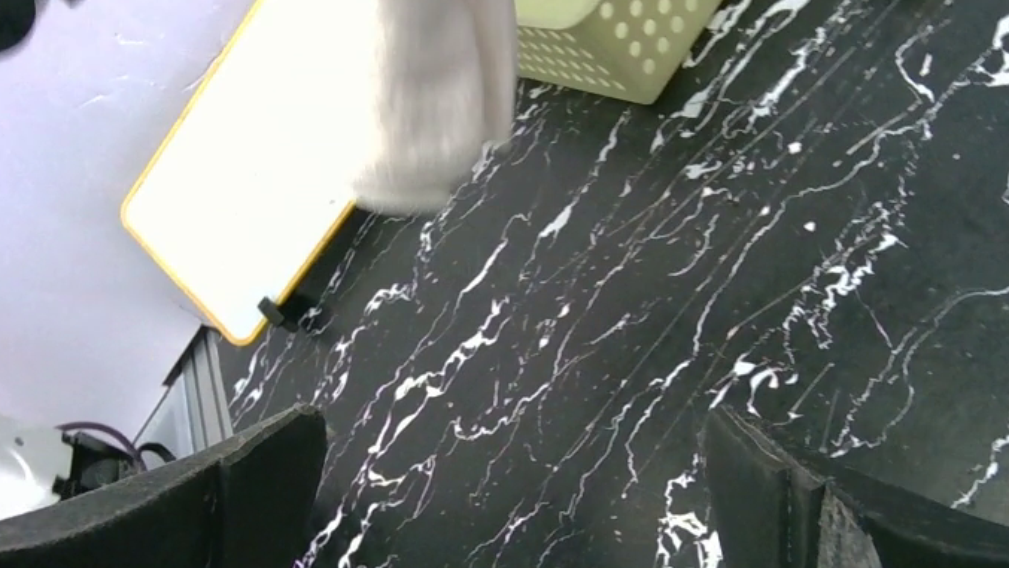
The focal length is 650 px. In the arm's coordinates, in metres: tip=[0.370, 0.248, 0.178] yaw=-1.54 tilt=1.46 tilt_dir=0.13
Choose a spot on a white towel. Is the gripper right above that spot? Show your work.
White towel: pixel (426, 54)
Where the gripper would land: (780, 546)
Error right in the picture ≈ -0.016 m
Error up in the picture ≈ 0.124 m
Picture right, in the arm's axes = (cos(yaw), sin(yaw)) = (cos(-1.54), sin(-1.54)) = (0.031, -1.000)
Picture up, in the arm's axes = (-sin(yaw), cos(yaw)) = (1.000, 0.031)
Move = error right × picture right + error up × picture up = -0.016 × (0.031, -1.000) + 0.124 × (1.000, 0.031) = (0.124, 0.020) m
Goal = tip + move = (0.370, 0.248) + (0.124, 0.020) = (0.494, 0.268) m
Length of the move = √(0.124² + 0.020²) = 0.126 m
Lined up (within 0.02 m)? 0.126 ≥ 0.02, so no
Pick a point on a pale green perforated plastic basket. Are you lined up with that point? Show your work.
Pale green perforated plastic basket: pixel (610, 30)
Where the gripper would land: (780, 546)
Error right in the picture ≈ -0.009 m
Error up in the picture ≈ 0.259 m
Picture right, in the arm's axes = (cos(yaw), sin(yaw)) = (cos(-1.54), sin(-1.54)) = (0.031, -1.000)
Picture up, in the arm's axes = (-sin(yaw), cos(yaw)) = (1.000, 0.031)
Move = error right × picture right + error up × picture up = -0.009 × (0.031, -1.000) + 0.259 × (1.000, 0.031) = (0.259, 0.017) m
Goal = tip + move = (0.370, 0.248) + (0.259, 0.017) = (0.629, 0.265) m
Length of the move = √(0.259² + 0.017²) = 0.260 m
Lined up (within 0.02 m)? 0.260 ≥ 0.02, so no
